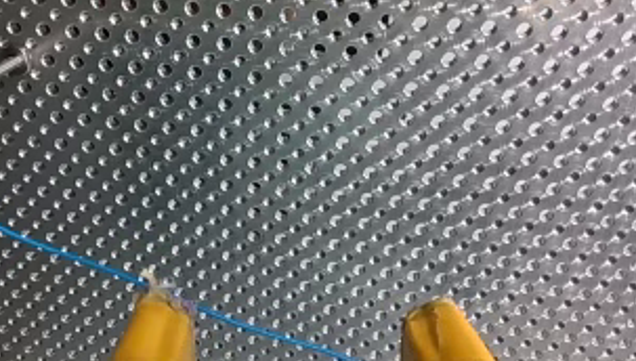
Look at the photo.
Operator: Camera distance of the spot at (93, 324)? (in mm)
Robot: around 505 millimeters
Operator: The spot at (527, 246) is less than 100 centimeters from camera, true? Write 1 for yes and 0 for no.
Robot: 1
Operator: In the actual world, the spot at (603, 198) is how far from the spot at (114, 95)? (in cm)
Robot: around 32.7 centimeters
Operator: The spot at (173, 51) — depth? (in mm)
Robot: around 405 millimeters
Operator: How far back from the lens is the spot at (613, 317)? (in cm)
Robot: around 45.1 centimeters
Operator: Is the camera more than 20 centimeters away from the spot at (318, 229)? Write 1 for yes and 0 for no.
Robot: 1
